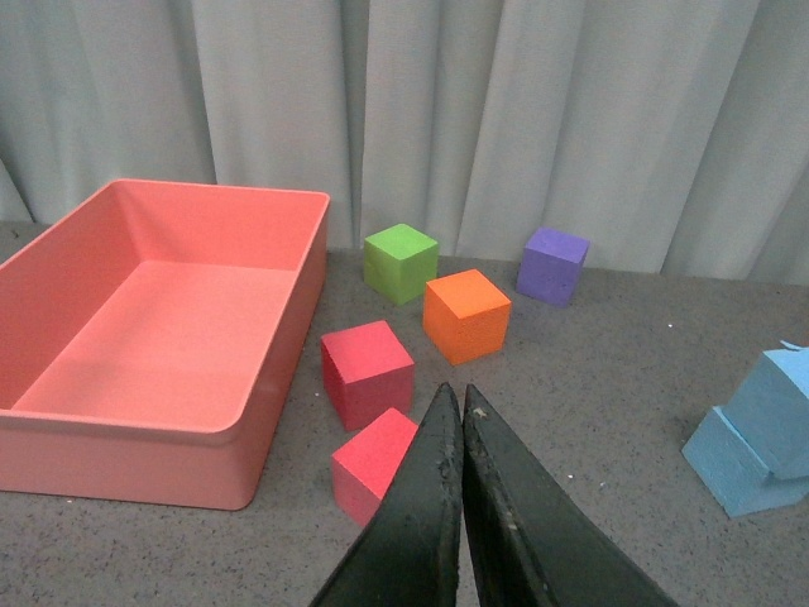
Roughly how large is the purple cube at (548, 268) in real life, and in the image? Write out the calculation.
Physical size ≈ 8.0 cm
Edge pixels: (539, 298), (561, 232)
Size in the image = √((561 − 539)² + (298 − 232)²) = 70 px
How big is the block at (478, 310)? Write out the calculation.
Physical size ≈ 9.3 cm
Edge pixels: (424, 329), (510, 300)
Size in the image = √((510 − 424)² + (329 − 300)²) = 91 px
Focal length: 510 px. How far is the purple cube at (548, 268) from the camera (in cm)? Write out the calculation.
Depth = focal length × physical size / size in the image = 510 × 8.0 / 70 = 58.3 cm
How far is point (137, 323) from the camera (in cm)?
51.5
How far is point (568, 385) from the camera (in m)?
0.478
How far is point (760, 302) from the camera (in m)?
0.607
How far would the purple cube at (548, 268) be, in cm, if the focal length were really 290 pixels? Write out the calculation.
Depth = focal length × physical size / size in the image = 290 × 8.0 / 70 = 33.1 cm
